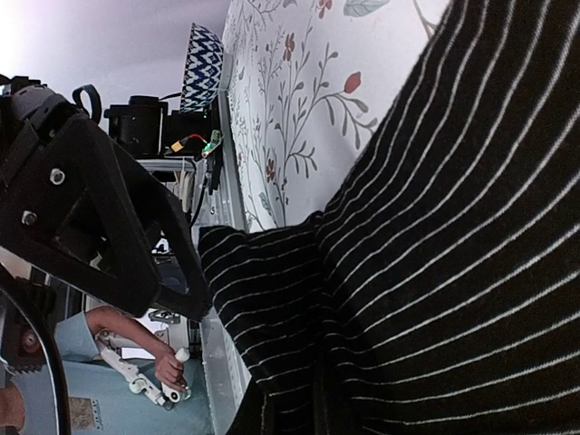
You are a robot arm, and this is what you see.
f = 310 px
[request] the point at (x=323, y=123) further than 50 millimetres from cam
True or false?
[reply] true
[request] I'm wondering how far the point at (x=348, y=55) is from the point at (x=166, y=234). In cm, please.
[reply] 12.8
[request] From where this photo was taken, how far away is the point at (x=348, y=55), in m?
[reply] 0.107
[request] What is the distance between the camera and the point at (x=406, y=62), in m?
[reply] 0.078
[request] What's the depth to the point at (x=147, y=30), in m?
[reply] 0.462
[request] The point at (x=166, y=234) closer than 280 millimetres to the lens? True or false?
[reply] true
